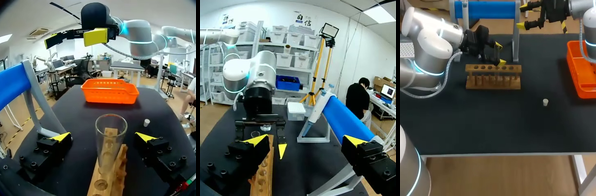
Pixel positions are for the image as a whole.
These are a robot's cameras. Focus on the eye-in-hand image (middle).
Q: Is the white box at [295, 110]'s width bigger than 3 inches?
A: yes
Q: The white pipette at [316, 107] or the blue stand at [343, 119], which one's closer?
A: the blue stand
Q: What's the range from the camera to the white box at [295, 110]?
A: 24.3 inches
